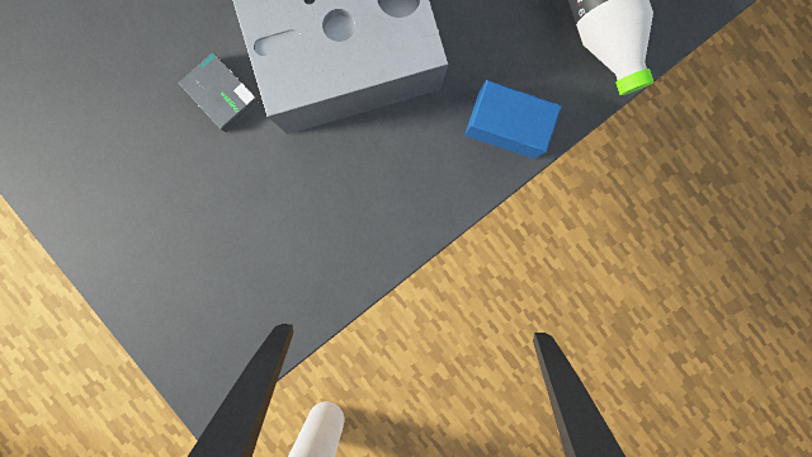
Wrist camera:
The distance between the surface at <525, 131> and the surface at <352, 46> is 17 cm.
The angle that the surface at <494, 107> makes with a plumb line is 90 degrees.
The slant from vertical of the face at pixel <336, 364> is 90 degrees.
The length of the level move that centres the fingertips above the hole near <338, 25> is 21 cm.
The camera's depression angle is 89 degrees.
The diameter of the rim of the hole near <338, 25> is 3 cm.
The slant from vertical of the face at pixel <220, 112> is 90 degrees.
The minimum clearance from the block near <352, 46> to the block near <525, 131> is 4 cm.
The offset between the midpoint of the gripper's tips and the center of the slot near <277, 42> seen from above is 22 cm.
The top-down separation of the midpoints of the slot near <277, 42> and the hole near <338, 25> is 5 cm.
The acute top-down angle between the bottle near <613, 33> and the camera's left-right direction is 72 degrees.
